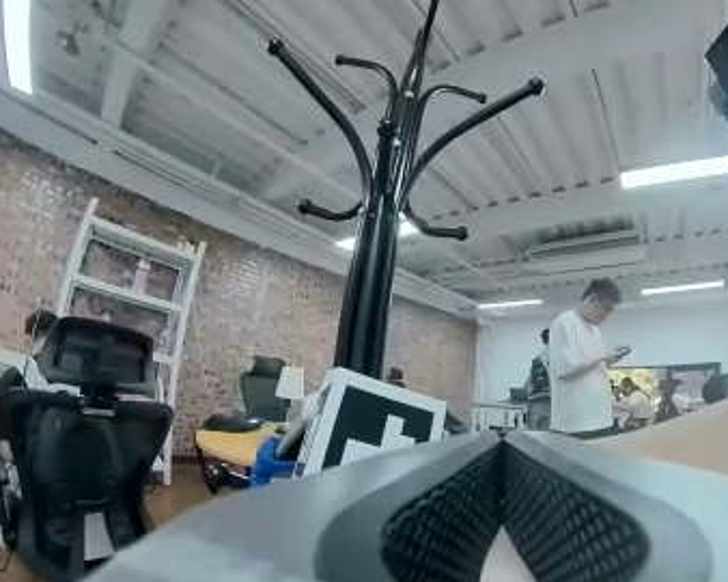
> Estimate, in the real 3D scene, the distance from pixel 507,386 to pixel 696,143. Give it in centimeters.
~432 centimetres
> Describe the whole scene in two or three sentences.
This is an open office or workshop with a brick wall on the left, a white ribbed ceiling and bright strip lights. A black coat stand rises in the middle behind a black-and-white marker panel, with office chairs and a white shelving unit to the left. On the right, a person in a white T-shirt stands looking down at something in their hands, with other people further back.
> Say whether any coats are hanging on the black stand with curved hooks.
No, its hooks are empty.
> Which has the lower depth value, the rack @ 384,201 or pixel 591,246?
the rack @ 384,201
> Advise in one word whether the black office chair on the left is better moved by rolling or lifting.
Rolling
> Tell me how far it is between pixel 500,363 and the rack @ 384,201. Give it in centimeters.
~516 centimetres
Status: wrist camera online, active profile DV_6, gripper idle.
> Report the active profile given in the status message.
DV_6
